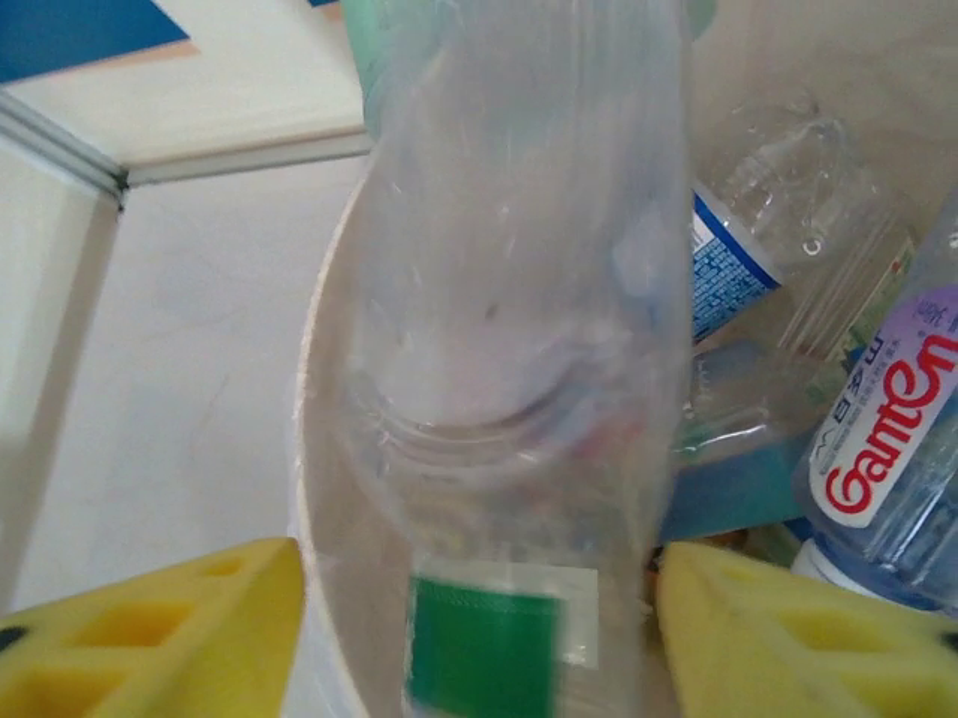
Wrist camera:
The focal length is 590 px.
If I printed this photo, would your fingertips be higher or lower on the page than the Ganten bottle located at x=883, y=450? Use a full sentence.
In the photo, the fingertips appear lower than the Ganten bottle located at x=883, y=450.

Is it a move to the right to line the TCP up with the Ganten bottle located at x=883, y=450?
Yes

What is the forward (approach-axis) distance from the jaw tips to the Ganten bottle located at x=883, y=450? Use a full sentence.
Along the gripper's pointing direction, the Ganten bottle located at x=883, y=450 lies ahead of the fingertips by 4.3 centimeters.

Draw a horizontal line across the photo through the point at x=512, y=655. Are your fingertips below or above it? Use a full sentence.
In the photo, the fingertips are above the point at x=512, y=655.

